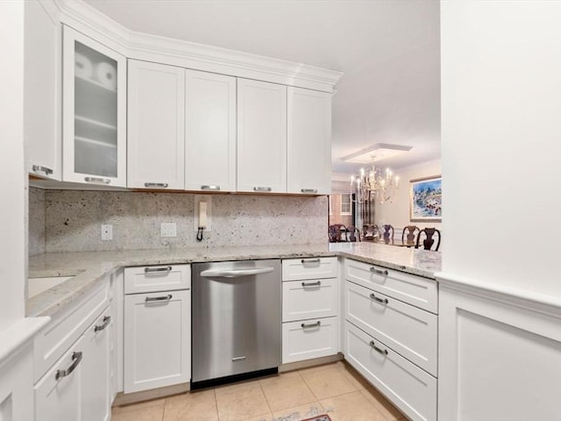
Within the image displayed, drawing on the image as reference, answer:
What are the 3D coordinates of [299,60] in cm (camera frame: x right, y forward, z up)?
(16, 224, 122)

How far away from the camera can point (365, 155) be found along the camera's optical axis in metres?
5.34

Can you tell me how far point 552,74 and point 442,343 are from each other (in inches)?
44.3

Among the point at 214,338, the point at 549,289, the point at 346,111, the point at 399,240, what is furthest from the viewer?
the point at 399,240

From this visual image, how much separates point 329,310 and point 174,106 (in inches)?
76.0

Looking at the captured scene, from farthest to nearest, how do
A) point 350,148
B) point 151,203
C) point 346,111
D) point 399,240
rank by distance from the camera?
point 399,240 > point 350,148 > point 346,111 > point 151,203

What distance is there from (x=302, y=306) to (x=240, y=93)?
1.73m

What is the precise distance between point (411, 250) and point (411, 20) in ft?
5.13

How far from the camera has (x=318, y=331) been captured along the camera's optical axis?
6.89ft

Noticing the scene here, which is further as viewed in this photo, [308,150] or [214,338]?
[308,150]

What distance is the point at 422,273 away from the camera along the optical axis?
1357 millimetres

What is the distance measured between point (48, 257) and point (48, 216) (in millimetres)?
380

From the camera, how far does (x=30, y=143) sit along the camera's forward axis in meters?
1.30

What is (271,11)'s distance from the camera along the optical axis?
166 cm

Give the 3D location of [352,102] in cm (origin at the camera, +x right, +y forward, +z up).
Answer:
(83, 314, 124)

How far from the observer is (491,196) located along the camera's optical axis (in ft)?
3.36

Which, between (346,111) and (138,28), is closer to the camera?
(138,28)

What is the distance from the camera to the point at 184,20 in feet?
5.85

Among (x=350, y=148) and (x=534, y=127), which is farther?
(x=350, y=148)

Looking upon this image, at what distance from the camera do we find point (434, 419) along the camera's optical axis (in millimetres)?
1293

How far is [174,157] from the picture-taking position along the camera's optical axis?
208 centimetres

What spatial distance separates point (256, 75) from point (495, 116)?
5.80 feet

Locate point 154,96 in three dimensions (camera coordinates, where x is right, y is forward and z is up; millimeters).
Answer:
(-908, 2032, 826)
